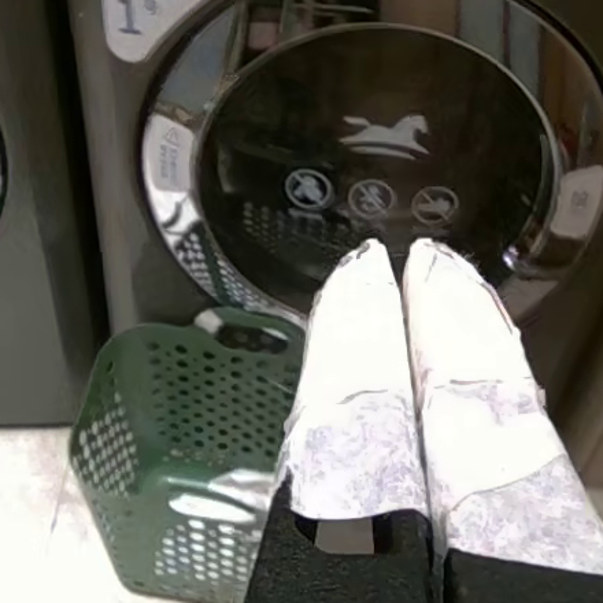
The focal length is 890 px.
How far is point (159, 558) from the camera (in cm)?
117.4
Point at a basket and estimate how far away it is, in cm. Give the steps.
Pixel: (178, 432)
Endpoints: (142, 592), (206, 312)
Size in the image = √((206 - 142)² + (592 - 312)²) = 287 px
Physical size ≈ 40.0 cm
Distance from the camera = focal length · physical size / size in the image = 890 · 40.0 / 287 = 124.0 cm
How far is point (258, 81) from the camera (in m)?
0.93
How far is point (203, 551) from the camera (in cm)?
114.3
